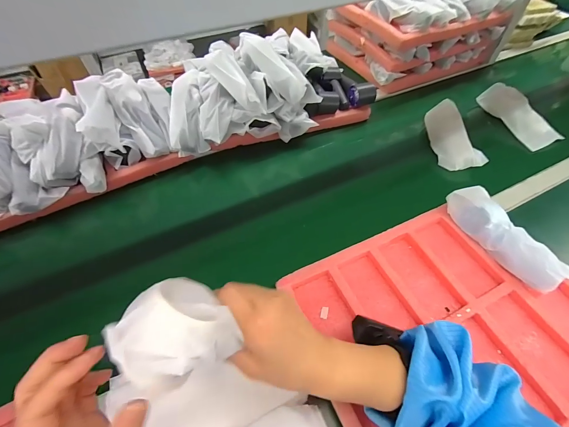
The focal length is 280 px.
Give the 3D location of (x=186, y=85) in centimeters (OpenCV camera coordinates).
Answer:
(-22.5, -29.2, 63.3)

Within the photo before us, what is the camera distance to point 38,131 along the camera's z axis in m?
0.54

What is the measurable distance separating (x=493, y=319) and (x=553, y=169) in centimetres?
45.8

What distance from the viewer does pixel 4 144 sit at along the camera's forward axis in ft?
1.81

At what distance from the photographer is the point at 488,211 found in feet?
1.50

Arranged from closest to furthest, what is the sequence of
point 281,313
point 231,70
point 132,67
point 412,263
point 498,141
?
point 281,313 < point 412,263 < point 231,70 < point 498,141 < point 132,67

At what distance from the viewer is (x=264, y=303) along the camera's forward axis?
0.24m

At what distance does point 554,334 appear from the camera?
1.318ft

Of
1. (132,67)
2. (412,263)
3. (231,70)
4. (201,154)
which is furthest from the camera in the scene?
(132,67)

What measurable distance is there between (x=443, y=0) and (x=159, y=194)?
0.89m

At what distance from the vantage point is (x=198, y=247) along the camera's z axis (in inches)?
24.69

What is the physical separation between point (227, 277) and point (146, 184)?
29.7 centimetres

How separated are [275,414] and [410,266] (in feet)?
1.01

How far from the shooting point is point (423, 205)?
712 millimetres

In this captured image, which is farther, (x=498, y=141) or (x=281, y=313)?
(x=498, y=141)

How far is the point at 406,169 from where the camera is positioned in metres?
0.70

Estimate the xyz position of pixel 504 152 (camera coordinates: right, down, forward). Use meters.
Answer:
(0.561, -0.155, 0.709)

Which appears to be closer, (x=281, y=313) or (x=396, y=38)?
(x=281, y=313)

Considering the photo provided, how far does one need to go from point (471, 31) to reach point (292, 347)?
3.233ft

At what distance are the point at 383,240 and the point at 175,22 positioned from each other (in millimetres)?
695

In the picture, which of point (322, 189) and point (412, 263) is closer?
point (412, 263)

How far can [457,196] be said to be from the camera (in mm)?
488

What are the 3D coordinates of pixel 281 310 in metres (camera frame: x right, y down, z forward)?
(-0.003, 0.087, 0.250)
